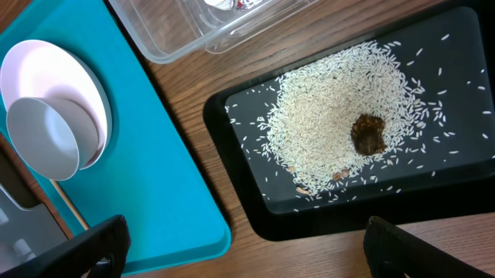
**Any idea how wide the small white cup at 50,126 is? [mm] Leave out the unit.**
120

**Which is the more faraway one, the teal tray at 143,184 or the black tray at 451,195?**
teal tray

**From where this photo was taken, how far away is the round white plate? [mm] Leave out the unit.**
354

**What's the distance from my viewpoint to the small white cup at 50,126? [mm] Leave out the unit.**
381

